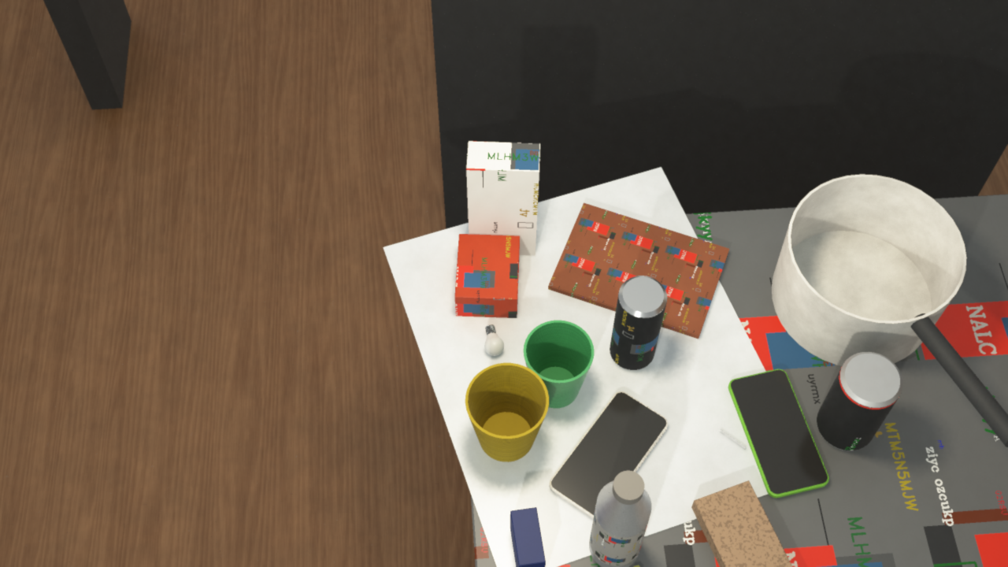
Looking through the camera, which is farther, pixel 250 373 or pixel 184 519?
pixel 250 373

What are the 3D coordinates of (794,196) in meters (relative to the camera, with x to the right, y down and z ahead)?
(0.506, -0.151, 2.156)

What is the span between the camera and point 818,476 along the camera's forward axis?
1374 mm

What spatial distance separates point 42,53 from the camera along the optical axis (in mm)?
2893

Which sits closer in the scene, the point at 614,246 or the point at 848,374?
the point at 848,374

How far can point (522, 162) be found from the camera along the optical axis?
138.4 centimetres

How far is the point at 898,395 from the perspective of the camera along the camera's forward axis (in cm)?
130.4

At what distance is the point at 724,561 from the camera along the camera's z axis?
1.309 meters

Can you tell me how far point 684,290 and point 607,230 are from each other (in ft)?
0.407

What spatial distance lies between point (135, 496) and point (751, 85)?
4.452 ft

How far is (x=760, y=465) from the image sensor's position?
1381 mm

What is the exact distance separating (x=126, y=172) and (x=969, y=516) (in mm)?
1970

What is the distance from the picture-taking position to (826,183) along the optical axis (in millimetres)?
1448

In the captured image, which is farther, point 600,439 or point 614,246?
point 614,246

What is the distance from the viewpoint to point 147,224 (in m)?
2.648

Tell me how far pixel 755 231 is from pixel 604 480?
392 mm

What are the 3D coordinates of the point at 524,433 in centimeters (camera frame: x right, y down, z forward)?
(2.2, 15.8, 130.5)
